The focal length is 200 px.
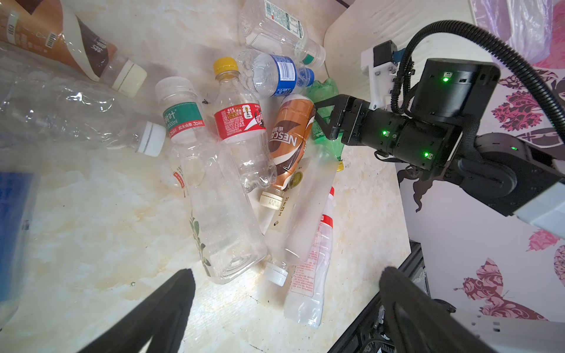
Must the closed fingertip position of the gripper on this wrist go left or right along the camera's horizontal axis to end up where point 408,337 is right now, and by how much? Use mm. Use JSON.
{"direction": "right", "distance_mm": 49}

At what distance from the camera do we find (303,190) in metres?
0.29

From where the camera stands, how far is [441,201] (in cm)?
60.8

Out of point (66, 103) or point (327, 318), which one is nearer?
point (66, 103)

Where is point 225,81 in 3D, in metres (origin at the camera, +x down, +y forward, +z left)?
(-0.101, 0.246, 0.075)

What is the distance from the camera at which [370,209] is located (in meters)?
0.50

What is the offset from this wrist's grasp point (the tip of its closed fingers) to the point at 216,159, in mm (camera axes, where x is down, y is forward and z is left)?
(-59, 113, 72)

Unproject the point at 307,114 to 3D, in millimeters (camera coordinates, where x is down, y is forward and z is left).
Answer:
(-76, 299, -34)

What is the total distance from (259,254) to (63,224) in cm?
17.4

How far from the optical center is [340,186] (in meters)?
0.43

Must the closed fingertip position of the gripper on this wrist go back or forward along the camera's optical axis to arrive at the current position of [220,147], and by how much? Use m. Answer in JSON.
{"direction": "forward", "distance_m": 0.122}

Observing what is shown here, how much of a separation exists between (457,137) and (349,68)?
10.74 inches

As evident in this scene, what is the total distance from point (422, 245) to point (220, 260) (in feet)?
2.38

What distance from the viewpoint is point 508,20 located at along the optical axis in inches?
10.13

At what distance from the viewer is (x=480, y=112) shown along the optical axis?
18.1cm

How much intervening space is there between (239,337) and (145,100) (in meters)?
0.29

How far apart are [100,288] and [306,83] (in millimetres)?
367

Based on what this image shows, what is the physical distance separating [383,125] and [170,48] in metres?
0.29

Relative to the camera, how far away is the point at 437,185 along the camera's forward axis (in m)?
0.61

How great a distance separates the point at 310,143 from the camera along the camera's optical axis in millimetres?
345

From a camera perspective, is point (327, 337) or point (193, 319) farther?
point (327, 337)

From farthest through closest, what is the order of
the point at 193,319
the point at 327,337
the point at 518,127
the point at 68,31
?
the point at 518,127, the point at 327,337, the point at 193,319, the point at 68,31

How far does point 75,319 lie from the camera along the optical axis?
16.9 centimetres

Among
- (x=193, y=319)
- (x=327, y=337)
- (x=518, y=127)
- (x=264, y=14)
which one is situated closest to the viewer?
(x=193, y=319)

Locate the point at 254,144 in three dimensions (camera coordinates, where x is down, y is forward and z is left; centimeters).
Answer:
(-2.8, 24.4, 3.8)

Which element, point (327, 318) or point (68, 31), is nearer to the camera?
point (68, 31)

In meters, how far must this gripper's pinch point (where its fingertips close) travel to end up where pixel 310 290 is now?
0.20
